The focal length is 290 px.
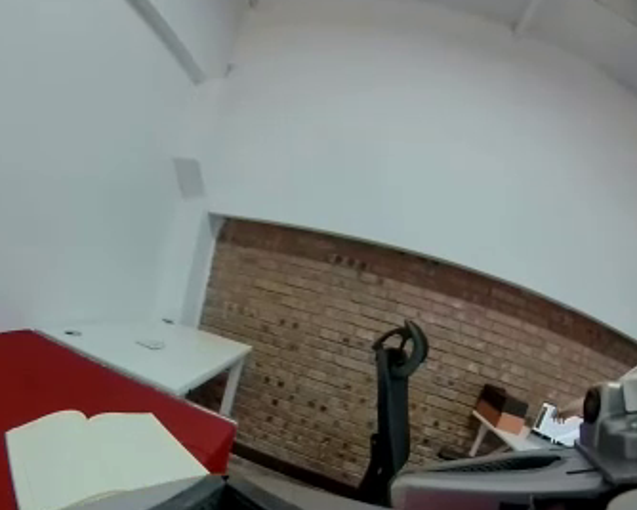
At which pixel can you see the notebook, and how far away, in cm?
[103,455], 26.9 cm

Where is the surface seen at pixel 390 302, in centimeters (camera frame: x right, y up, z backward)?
(39.9, -25.0, -164.0)

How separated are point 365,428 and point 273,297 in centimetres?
94.0

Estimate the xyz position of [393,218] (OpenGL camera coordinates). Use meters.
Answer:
(0.384, 0.188, -1.571)

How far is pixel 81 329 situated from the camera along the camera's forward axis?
798 millimetres

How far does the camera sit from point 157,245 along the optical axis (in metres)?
1.375

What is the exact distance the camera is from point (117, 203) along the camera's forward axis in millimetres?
1047

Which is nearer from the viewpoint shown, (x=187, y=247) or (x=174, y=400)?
(x=174, y=400)

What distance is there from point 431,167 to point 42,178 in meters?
1.733

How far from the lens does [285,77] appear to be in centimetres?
176.0

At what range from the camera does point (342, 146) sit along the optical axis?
1.654 m

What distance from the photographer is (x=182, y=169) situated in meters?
1.473

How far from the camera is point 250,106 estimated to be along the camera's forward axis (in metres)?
1.728

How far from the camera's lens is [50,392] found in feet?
1.218

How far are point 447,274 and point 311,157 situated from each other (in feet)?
3.146

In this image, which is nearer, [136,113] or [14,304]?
[14,304]

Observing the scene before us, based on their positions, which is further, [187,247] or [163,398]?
[187,247]

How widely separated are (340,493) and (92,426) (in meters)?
1.703
